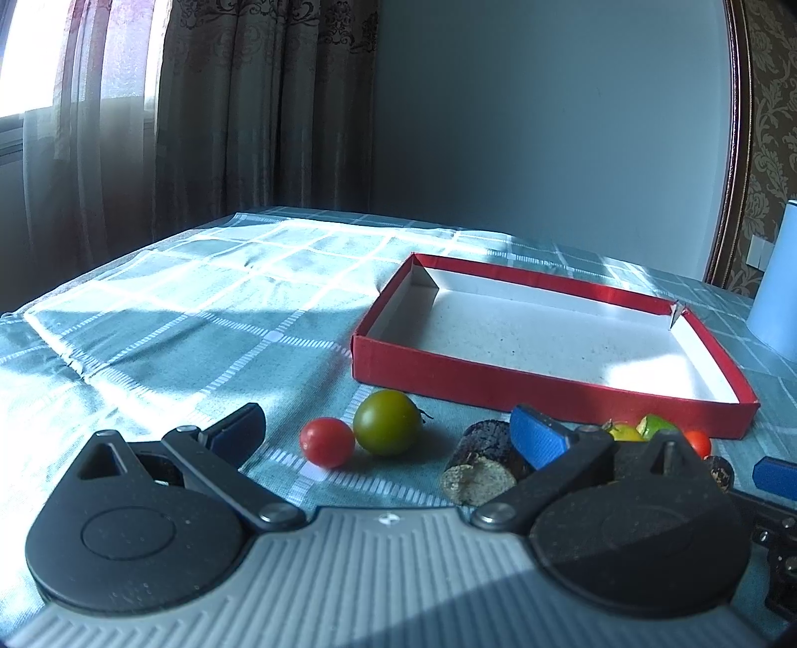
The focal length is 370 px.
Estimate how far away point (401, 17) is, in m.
1.055
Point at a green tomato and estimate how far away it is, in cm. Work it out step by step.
Location: (388, 421)
Edges: (363, 447), (410, 400)
Size in the image = sqrt((410 - 363)^2 + (447 - 400)^2) = 66 px
Real size ≈ 3.4 cm
Distance = focal length * real size / size in the image = 370 * 3.4 / 66 = 19.1 cm
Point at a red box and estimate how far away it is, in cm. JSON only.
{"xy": [477, 334], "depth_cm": 30.5}
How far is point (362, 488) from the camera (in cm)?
16.1
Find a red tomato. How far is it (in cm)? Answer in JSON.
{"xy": [325, 439], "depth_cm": 16.5}
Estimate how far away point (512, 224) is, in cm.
116.7
